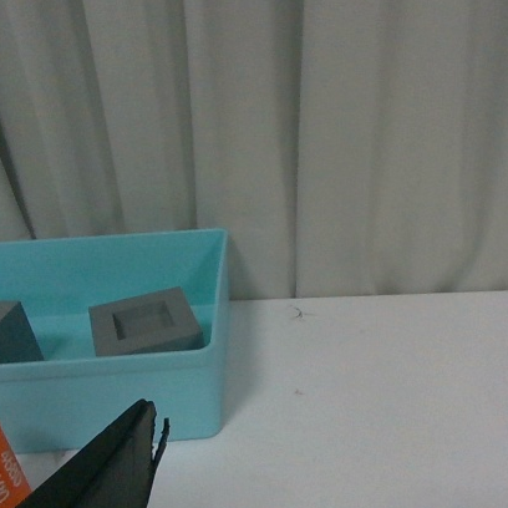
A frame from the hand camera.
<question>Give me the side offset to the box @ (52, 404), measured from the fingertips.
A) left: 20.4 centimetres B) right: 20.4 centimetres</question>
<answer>A)</answer>
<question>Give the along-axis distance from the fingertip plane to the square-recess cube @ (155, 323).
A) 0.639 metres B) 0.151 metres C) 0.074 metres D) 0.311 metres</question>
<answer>D)</answer>
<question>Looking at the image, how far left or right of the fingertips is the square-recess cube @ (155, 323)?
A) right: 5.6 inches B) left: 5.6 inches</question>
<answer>B)</answer>
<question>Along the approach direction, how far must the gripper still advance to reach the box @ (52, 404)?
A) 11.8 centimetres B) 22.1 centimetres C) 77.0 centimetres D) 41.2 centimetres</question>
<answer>B)</answer>
